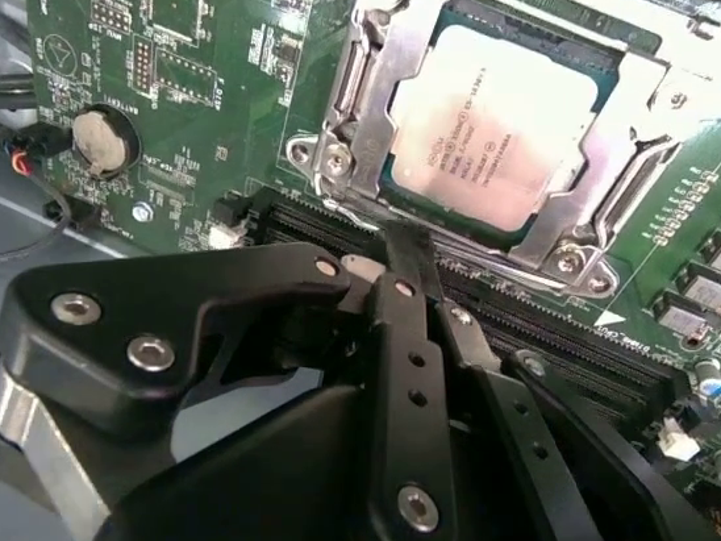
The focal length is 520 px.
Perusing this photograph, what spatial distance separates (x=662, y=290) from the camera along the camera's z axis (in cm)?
14.4

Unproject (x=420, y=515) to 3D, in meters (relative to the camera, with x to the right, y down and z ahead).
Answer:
(0.007, 0.030, 0.064)

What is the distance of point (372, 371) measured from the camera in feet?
0.299

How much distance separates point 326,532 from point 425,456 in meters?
0.017

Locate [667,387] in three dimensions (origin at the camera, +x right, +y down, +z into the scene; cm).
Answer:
(9.1, 3.5, 15.2)

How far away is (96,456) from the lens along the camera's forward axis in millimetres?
67

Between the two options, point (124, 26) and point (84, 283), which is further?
point (124, 26)

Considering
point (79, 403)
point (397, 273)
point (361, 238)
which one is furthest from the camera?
point (361, 238)

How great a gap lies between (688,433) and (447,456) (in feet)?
0.345

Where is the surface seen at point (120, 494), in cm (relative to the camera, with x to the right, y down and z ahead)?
(-3.0, 2.8, 6.4)

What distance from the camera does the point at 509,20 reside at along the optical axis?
0.384 ft

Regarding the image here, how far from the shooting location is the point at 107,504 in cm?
6.2

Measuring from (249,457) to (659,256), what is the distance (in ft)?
0.400

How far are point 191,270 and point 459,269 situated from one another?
92 mm

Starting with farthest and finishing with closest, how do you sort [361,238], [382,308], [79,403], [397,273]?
[361,238], [397,273], [382,308], [79,403]

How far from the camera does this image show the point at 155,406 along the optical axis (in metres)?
0.069

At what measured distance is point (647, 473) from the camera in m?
0.098

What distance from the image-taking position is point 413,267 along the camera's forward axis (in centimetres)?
14.2

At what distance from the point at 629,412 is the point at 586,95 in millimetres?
101

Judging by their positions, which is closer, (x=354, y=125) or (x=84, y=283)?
(x=84, y=283)

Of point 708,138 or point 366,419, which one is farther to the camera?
point 708,138

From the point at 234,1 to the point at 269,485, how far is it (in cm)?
12.6

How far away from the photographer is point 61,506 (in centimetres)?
6.9
